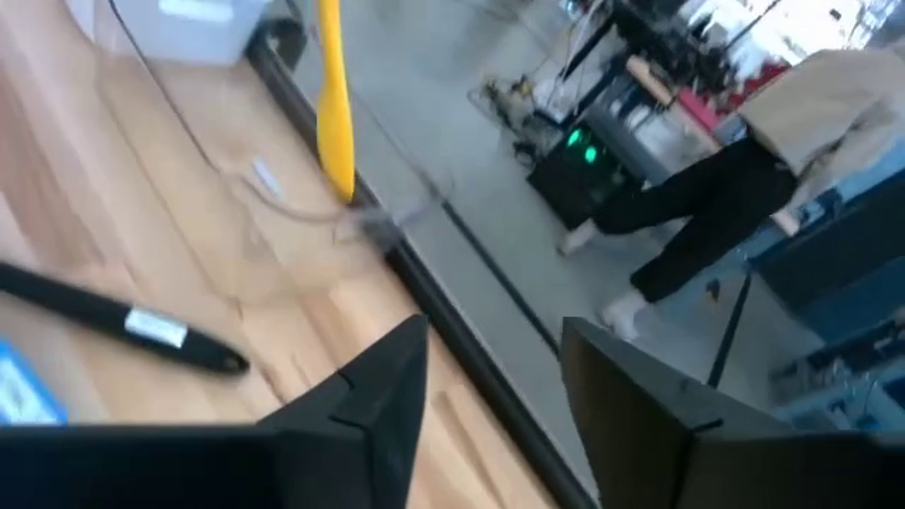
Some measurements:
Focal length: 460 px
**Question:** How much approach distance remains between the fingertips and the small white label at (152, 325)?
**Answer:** Around 4.9 inches to go.

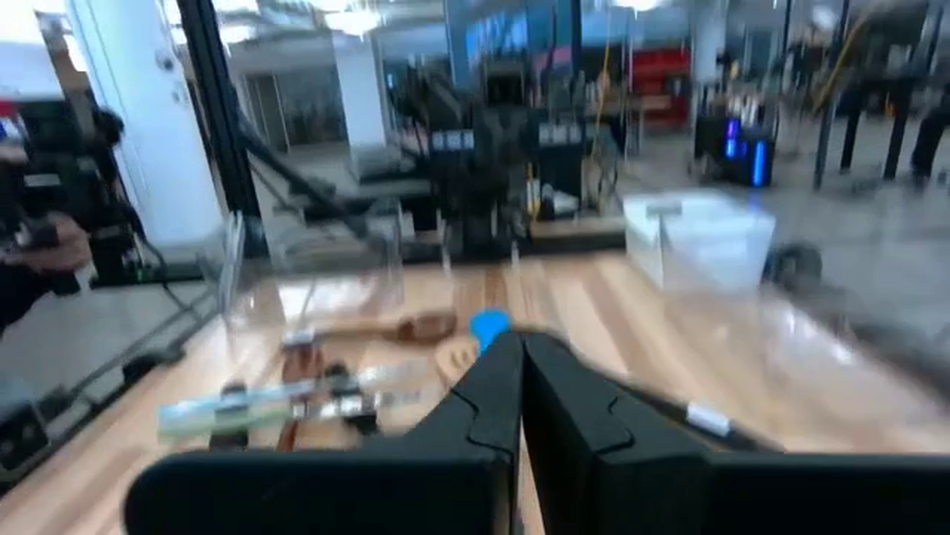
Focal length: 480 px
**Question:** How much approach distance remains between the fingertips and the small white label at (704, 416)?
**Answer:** Around 7.9 inches to go.

